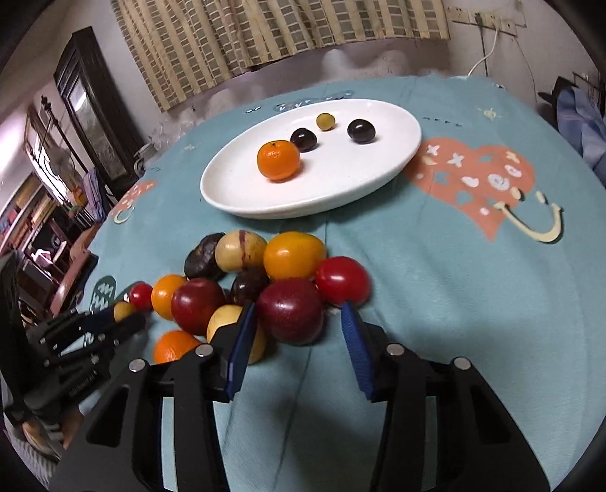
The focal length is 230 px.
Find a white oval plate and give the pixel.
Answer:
(341, 189)

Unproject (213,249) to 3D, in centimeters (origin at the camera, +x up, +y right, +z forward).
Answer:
(-0.2, -6.9, 17.8)

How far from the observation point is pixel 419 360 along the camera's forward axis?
0.065m

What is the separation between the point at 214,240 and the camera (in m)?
0.182

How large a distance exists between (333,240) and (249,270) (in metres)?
0.065

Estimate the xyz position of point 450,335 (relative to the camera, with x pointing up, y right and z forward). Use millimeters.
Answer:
(-49, 83, 101)

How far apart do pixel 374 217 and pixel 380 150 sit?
9.9 centimetres

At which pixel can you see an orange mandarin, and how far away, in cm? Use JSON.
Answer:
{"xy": [278, 160], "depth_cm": 22.0}

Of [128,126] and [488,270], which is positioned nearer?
[488,270]

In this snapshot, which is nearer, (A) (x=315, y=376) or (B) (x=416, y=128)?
(A) (x=315, y=376)

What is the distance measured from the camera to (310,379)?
11.5 cm

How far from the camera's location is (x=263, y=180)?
0.254 meters

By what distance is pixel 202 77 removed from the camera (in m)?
0.864

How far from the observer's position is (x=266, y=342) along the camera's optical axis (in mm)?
131

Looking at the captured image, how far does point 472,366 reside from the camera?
0.055m

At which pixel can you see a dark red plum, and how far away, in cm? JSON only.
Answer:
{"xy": [291, 316], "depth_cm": 11.0}

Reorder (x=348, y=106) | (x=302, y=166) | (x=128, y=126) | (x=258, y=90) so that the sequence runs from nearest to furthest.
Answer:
(x=302, y=166) < (x=348, y=106) < (x=258, y=90) < (x=128, y=126)

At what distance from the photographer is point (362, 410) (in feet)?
0.311

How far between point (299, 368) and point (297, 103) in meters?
0.459

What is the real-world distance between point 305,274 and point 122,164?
171.3 centimetres
